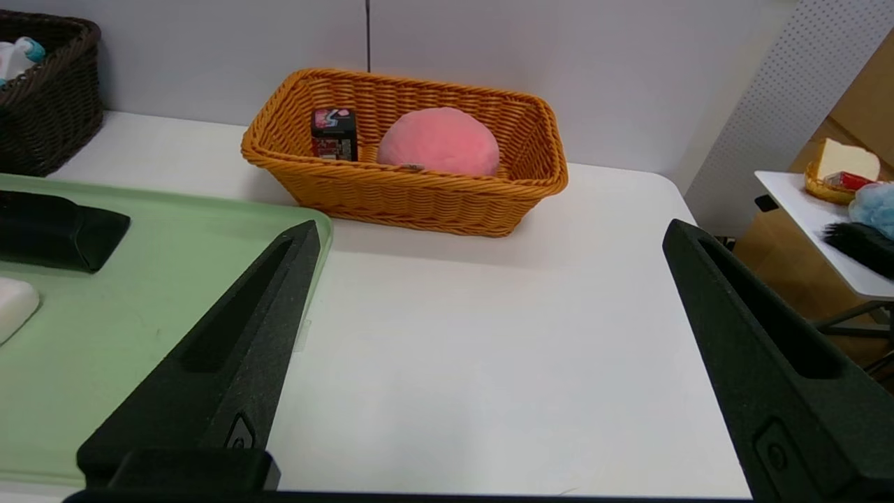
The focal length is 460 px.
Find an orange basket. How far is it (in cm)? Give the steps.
Position in the image: (364, 191)
Edge pixels: (246, 132), (567, 172)
Size in pixels = √((567 - 246)² + (172 - 132)²) = 323 px
Physical size ≈ 28.9 cm
Distance = focal length × physical size / size in pixels = 460 × 28.9 / 323 = 41.2 cm
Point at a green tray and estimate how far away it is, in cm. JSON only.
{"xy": [116, 315], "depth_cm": 35.1}
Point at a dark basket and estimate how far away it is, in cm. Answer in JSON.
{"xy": [51, 105], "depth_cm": 44.7}
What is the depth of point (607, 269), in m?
0.454
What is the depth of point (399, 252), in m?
0.440
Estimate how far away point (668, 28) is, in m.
0.476
